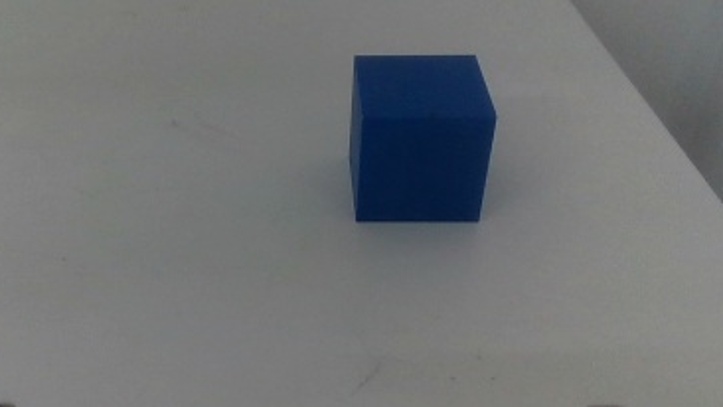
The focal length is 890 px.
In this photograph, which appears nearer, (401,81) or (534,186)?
(401,81)

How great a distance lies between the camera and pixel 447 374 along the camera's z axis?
308 mm

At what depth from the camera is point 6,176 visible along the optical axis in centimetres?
38.6

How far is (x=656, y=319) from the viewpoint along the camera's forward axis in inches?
13.26

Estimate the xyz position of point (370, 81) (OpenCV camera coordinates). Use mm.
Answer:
(3, -49, 368)

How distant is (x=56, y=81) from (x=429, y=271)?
9.06 inches

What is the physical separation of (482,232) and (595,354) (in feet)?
0.241

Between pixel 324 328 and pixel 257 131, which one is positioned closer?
pixel 324 328

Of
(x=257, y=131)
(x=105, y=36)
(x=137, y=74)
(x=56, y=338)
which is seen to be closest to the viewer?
(x=56, y=338)

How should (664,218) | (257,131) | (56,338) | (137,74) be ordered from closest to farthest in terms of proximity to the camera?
(56,338) → (664,218) → (257,131) → (137,74)

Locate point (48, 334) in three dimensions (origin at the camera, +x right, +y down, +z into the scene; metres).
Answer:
(-0.112, 0.047, 0.311)

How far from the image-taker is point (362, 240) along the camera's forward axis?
1.197 ft

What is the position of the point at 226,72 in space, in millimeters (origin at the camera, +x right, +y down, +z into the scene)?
(-72, -70, 473)

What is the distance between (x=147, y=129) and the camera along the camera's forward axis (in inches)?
16.65

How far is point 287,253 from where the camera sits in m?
0.355

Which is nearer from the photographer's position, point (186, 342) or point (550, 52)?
point (186, 342)

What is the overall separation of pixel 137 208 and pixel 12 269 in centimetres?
5.9

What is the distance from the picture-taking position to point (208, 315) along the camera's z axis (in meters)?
0.325

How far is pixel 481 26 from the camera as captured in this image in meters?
0.530

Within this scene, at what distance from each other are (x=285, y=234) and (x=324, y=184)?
39 millimetres

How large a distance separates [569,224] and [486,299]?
6.2cm

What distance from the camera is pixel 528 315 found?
335 mm

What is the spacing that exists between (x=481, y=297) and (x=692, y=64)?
408 millimetres
